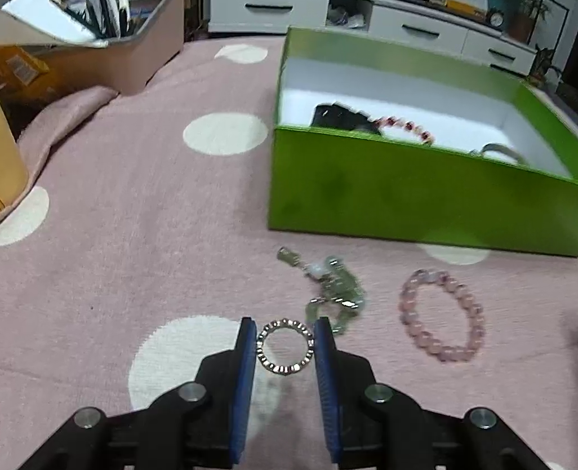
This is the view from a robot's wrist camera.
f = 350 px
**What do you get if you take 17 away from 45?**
Taking 17 away from 45 leaves 28.

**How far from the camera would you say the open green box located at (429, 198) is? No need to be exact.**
Maybe 19 cm.

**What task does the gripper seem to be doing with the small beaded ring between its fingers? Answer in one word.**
Grasping

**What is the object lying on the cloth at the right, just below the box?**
A pink beaded bracelet

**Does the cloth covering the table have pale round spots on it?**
Yes, the cloth has pale round spots on it.

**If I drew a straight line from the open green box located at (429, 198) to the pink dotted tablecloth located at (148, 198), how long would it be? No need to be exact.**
About 18 cm apart.

